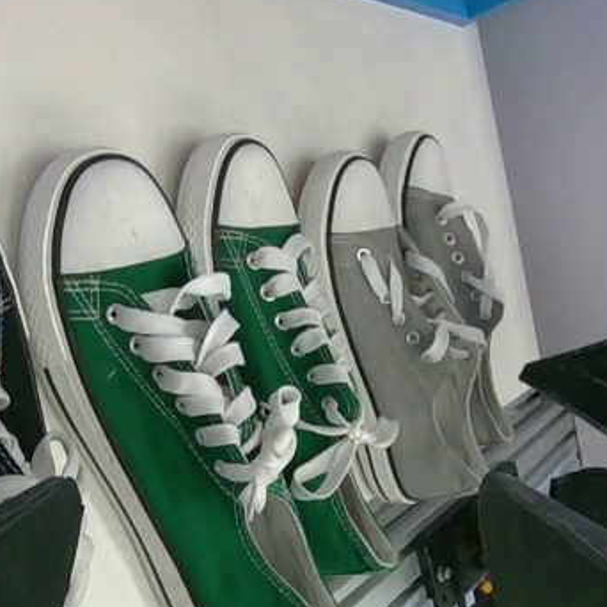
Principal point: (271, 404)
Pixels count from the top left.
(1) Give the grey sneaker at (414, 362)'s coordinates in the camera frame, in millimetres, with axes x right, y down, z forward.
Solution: (96, -28, 467)
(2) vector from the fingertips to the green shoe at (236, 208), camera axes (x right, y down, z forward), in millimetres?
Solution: (-20, -124, 222)
